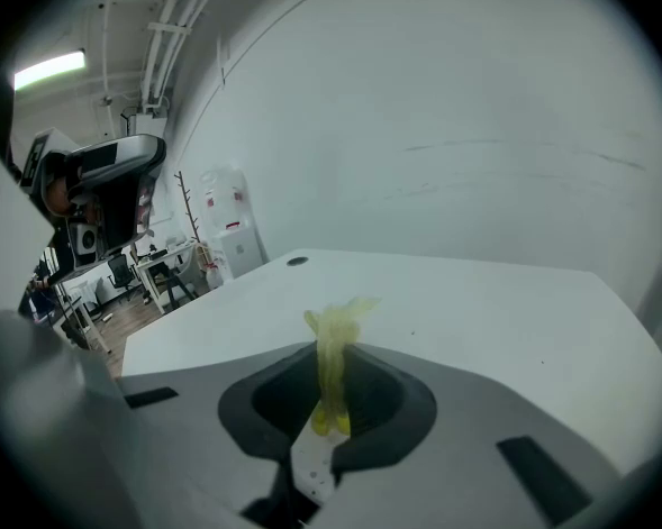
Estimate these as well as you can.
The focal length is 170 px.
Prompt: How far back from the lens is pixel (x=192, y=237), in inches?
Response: 82.6

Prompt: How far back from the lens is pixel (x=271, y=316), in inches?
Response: 11.2

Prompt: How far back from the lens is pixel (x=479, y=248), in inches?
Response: 18.8

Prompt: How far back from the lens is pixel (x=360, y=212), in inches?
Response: 27.8

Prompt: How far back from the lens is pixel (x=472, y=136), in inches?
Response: 13.8

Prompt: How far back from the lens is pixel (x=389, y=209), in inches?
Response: 24.7

